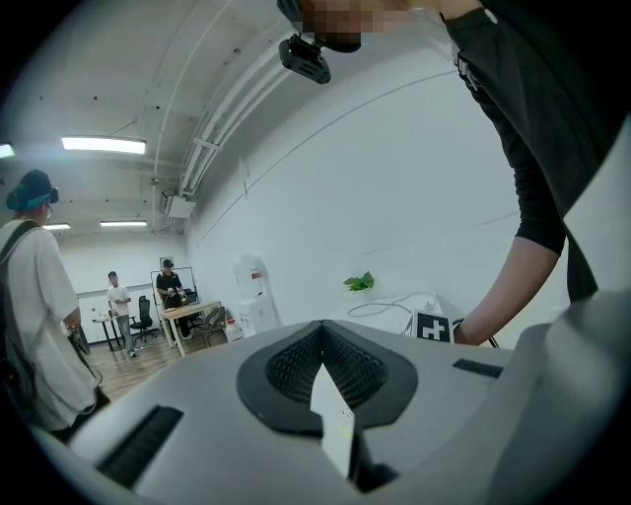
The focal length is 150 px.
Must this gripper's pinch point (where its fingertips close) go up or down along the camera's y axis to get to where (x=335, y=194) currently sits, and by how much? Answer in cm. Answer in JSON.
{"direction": "up", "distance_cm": 47.3}

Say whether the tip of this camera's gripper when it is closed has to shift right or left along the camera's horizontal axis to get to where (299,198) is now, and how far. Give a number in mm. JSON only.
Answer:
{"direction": "left", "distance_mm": 169}

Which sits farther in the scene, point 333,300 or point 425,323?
point 333,300

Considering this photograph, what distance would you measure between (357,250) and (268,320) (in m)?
1.170

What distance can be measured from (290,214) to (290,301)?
0.840 m

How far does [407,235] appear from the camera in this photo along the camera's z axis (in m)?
0.827

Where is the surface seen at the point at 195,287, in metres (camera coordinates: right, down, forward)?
(-3.623, 1.108, 3.648)

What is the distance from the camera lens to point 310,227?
122.7 cm

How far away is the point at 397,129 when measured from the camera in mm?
779

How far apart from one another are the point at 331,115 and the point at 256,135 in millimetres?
1161

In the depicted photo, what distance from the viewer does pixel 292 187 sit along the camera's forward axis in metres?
1.311

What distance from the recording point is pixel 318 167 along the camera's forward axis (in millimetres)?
1142

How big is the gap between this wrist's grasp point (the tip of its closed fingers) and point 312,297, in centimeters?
120.5

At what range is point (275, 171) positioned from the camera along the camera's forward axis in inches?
56.35

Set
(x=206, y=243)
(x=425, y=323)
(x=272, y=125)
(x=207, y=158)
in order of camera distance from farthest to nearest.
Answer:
1. (x=206, y=243)
2. (x=207, y=158)
3. (x=272, y=125)
4. (x=425, y=323)

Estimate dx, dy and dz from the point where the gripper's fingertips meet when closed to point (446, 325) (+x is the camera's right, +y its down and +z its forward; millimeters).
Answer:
(185, 60, 58)

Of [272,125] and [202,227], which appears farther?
[202,227]

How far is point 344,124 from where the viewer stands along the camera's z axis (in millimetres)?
983

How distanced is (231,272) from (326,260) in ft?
5.609

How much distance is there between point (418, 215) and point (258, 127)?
2.173m

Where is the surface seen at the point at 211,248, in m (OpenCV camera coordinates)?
(-2.071, -0.046, 2.557)

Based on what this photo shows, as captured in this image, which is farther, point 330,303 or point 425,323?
point 330,303

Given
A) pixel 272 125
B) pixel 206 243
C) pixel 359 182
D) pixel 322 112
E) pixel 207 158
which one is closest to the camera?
pixel 359 182

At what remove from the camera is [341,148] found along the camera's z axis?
1.019 m

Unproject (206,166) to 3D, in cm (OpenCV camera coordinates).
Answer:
(-165.3, -125.9, 174.4)

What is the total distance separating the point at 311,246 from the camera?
1.235m

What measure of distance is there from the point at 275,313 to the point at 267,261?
1.885ft
